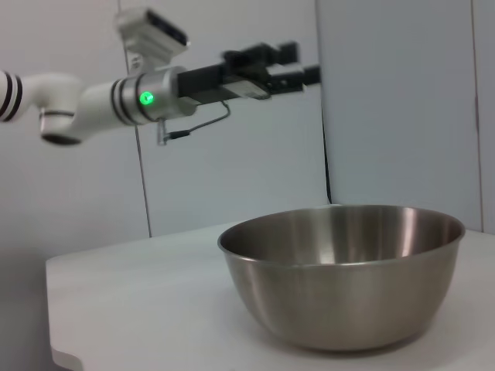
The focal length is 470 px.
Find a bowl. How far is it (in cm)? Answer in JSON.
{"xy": [334, 277], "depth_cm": 34.9}
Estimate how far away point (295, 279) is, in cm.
35.9
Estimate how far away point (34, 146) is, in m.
0.803
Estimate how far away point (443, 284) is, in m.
0.378
